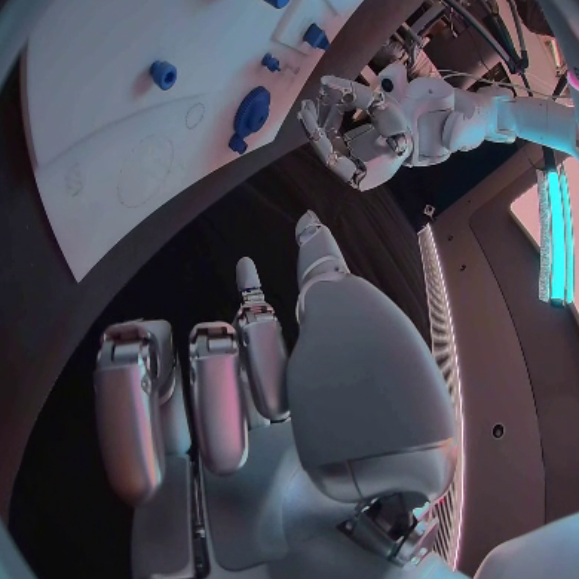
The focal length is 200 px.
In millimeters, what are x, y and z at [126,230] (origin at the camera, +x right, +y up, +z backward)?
(-176, 53, -175)

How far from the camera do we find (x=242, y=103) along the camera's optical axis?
0.207 metres

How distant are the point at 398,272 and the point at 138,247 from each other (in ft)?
5.795

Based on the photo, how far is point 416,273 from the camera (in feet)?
6.415

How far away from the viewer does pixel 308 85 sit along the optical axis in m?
0.343

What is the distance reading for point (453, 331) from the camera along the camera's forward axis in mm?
1594

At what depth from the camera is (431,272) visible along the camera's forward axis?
214.1cm

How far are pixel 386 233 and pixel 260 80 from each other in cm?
174.6

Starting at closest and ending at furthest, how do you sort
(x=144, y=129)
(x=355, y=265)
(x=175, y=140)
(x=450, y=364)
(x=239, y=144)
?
(x=144, y=129) < (x=175, y=140) < (x=239, y=144) < (x=355, y=265) < (x=450, y=364)

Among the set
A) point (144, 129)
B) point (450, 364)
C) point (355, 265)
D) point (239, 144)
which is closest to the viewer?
point (144, 129)

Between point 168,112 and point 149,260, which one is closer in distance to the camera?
point 168,112

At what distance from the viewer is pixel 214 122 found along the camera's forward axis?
0.194m

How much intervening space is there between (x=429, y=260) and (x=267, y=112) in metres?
2.754

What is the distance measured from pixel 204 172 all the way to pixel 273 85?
5.56 inches

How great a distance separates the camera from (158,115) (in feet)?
0.399

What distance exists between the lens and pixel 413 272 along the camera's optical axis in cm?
190.3

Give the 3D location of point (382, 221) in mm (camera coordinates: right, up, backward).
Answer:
(856, 515, -1709)

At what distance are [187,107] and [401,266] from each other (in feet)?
6.253

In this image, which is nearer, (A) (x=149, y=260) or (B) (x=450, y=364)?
(A) (x=149, y=260)

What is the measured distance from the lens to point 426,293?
2.009 meters

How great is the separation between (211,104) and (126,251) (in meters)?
0.177

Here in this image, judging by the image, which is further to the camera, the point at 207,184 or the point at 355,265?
the point at 355,265

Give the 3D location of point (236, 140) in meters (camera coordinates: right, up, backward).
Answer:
(-0.075, 0.167, -0.248)
